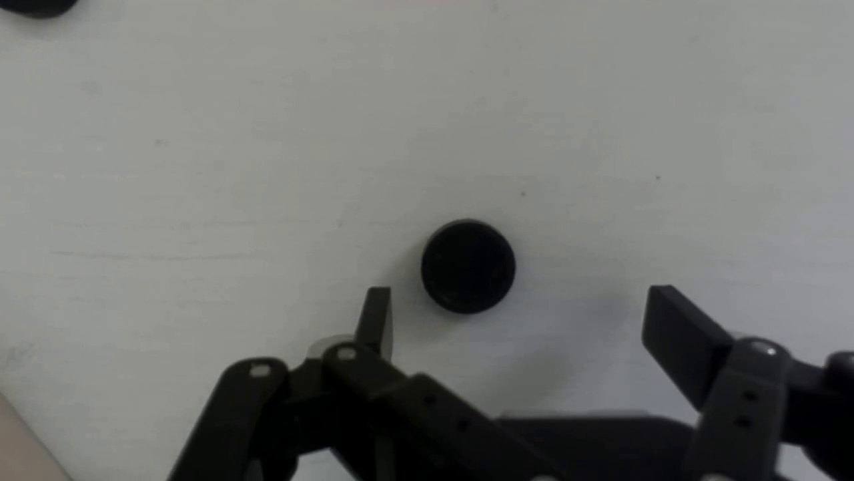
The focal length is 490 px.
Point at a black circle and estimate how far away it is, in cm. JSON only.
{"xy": [467, 261], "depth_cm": 16.4}
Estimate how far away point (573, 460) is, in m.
0.085
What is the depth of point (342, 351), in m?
0.116
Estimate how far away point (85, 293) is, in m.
0.164
